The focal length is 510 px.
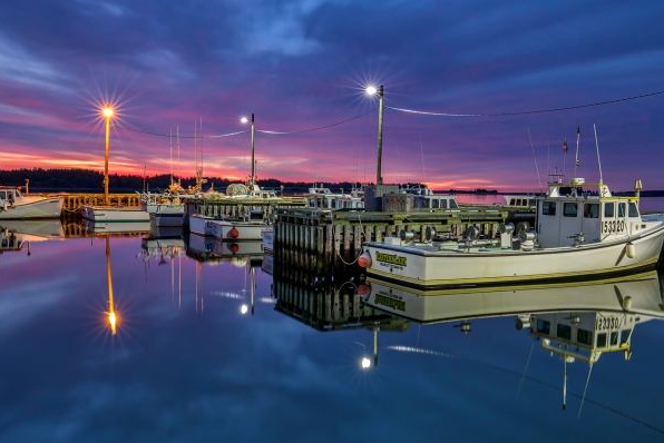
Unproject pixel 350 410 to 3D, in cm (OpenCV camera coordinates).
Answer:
(30, 306, 831)

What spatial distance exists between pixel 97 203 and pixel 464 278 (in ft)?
174

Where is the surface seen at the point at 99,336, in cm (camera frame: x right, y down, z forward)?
(-566, 281, 1250)

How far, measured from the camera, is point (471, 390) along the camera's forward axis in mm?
9169

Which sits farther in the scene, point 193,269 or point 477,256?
point 193,269

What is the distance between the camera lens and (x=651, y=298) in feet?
56.2

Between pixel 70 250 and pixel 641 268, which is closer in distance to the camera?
pixel 641 268

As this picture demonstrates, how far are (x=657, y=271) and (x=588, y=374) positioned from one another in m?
15.4

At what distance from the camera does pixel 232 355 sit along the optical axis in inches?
436

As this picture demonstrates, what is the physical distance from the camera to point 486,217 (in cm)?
2419

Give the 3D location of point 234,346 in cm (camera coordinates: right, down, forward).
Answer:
(-224, 288, 1178)

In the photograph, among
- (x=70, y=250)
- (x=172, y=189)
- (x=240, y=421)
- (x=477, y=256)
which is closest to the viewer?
(x=240, y=421)

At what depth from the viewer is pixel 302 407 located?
328 inches

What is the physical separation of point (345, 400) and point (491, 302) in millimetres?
8292

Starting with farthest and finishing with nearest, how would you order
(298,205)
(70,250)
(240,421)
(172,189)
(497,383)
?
(172,189), (298,205), (70,250), (497,383), (240,421)

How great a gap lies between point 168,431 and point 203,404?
3.01 ft

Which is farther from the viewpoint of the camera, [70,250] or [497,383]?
[70,250]

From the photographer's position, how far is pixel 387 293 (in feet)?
55.8

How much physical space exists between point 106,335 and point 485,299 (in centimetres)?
1075

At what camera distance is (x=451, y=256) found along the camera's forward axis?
1624 cm

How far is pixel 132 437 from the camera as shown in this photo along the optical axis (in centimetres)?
727

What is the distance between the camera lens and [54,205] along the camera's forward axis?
52.7 metres

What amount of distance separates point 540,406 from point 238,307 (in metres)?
9.93
